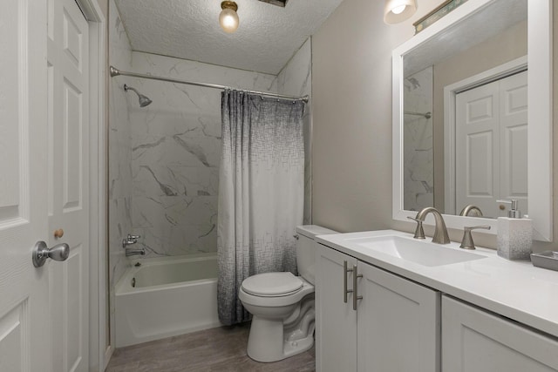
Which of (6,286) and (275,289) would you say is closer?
(6,286)

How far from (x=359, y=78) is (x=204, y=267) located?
7.35 feet

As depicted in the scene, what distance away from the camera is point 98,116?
1465mm

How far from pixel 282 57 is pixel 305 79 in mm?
478

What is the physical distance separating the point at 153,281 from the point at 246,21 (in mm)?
2431

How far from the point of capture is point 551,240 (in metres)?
0.78

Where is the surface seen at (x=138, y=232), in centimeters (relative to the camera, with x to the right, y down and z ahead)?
(-139, 45, 250)

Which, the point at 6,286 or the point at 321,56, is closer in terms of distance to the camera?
the point at 6,286

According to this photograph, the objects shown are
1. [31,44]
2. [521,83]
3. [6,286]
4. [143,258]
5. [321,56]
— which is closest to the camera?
[6,286]

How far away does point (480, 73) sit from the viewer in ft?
3.26

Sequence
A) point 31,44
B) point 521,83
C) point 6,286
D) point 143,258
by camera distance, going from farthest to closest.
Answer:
point 143,258 > point 521,83 > point 31,44 > point 6,286

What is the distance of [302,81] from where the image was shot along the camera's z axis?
2404 mm

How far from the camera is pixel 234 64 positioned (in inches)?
109

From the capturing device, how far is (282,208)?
2166 mm

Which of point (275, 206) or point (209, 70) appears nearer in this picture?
point (275, 206)

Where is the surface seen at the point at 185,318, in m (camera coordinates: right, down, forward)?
(-0.72, 1.02, 1.96)

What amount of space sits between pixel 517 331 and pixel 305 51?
7.81 ft

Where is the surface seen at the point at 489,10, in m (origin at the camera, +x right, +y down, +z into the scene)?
(0.80, -0.67, 0.97)

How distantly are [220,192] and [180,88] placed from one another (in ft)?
4.56

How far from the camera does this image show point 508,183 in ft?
2.98

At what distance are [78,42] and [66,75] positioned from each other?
30 cm

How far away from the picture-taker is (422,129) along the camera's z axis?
1266 mm

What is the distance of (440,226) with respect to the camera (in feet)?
3.51
